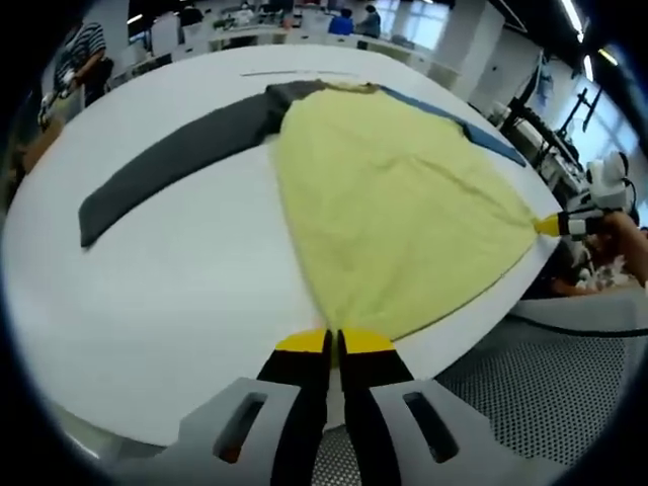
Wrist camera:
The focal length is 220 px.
The camera is separated from the point at (489, 208) by 0.21m.
The camera is separated from the point at (338, 405) by 0.10m.
The camera is separated from the point at (302, 186) by 0.18m.
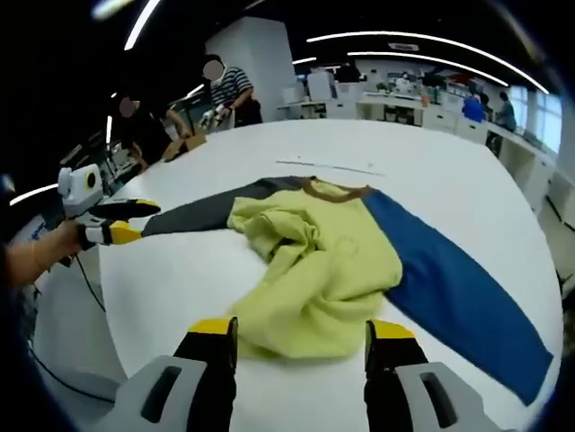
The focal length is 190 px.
The camera is separated from the point at (399, 85) by 3.01m.
The camera is separated from the point at (222, 174) by 0.51m.
The camera is separated from the point at (285, 160) by 0.48m.
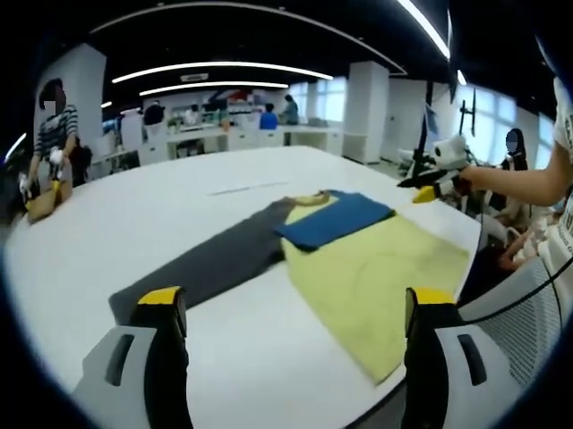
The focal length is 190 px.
The camera is separated from the point at (339, 230) by 0.37m.
The camera is separated from the point at (145, 155) by 1.64m.
The camera is separated from the point at (137, 158) by 1.63m.
